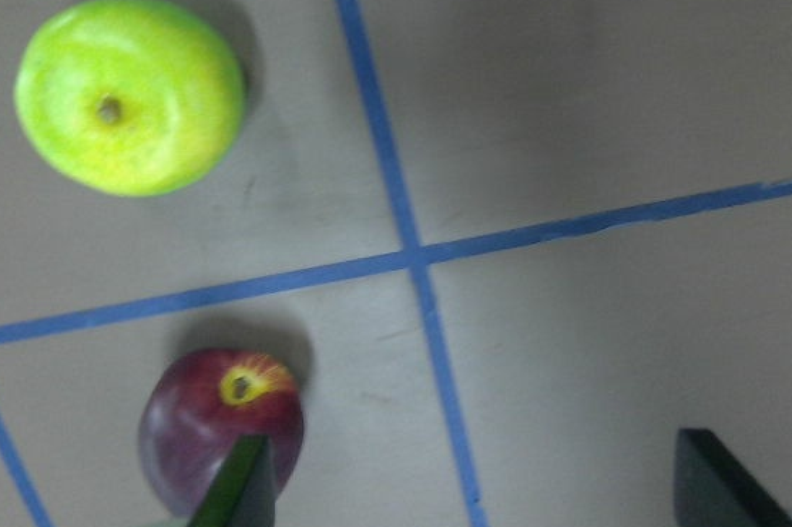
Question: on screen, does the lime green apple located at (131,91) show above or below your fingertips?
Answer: Above.

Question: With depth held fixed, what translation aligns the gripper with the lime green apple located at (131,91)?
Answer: 11.8cm to the left, 9.1cm up.

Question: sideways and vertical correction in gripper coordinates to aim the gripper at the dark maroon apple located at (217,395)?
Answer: 10.2cm to the left, 3.9cm down.

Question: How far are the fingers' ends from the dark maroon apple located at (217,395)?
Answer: 16.7cm.

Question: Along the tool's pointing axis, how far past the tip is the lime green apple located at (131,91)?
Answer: 9.2cm.

